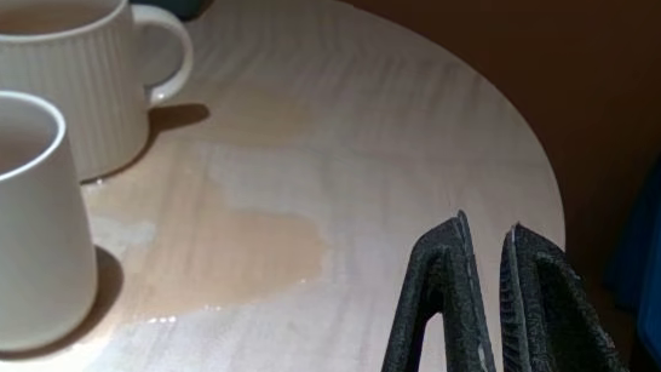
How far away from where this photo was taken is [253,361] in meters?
0.371

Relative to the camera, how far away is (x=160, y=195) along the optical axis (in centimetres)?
47.9

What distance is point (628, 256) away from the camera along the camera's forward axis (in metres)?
0.772

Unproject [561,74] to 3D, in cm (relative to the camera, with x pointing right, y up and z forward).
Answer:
(23.3, 11.2, 77.8)

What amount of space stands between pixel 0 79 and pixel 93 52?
4.8 centimetres

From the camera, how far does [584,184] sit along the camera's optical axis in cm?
86.0

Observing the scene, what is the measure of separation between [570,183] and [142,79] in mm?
531

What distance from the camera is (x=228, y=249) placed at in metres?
0.439

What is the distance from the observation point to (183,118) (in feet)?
1.805

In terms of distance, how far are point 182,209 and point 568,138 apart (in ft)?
1.634

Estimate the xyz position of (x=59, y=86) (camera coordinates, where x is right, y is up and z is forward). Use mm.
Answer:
(-142, 51, 444)

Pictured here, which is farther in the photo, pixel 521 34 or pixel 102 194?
pixel 521 34

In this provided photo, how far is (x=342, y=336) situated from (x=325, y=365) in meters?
0.021

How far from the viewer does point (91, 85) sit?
1.498 feet

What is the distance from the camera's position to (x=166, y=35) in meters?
0.522

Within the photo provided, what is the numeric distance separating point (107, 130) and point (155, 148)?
4.8 centimetres

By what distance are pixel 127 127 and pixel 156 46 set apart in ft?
0.212

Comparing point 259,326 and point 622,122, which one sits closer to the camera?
point 259,326

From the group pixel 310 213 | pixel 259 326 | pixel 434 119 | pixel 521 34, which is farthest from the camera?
pixel 521 34

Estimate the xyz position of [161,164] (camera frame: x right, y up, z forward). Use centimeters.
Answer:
(-10.3, 1.2, 50.5)

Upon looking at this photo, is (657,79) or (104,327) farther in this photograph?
(657,79)

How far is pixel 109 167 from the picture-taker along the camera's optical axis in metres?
0.488

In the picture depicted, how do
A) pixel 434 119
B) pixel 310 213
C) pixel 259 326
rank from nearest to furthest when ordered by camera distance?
pixel 259 326 < pixel 310 213 < pixel 434 119
